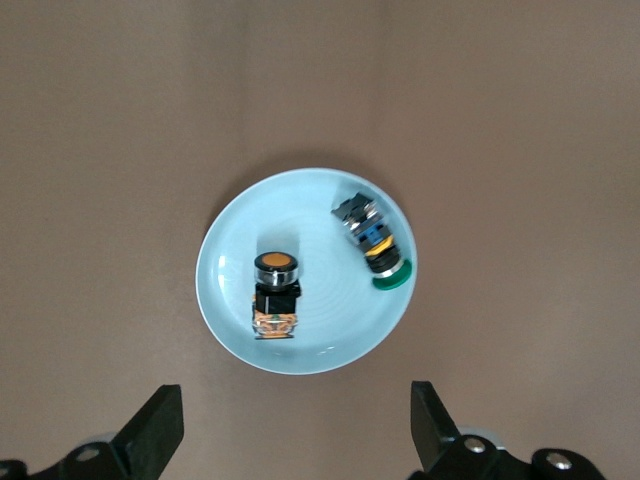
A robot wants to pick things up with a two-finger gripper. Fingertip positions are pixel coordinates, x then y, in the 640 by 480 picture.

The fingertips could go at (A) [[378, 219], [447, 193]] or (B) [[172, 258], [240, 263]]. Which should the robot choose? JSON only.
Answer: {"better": "B", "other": "finger_hits_object"}

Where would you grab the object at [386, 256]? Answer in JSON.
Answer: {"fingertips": [[349, 262], [421, 233]]}

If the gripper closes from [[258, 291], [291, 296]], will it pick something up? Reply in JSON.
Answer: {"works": false, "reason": "too_narrow"}

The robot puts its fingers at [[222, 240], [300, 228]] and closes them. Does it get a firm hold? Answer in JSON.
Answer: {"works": false, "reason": "misses"}

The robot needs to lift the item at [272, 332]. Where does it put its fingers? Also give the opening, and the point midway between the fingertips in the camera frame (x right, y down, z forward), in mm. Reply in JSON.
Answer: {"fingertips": [[239, 290], [310, 291]], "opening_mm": 60, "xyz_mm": [-40, 40, 330]}

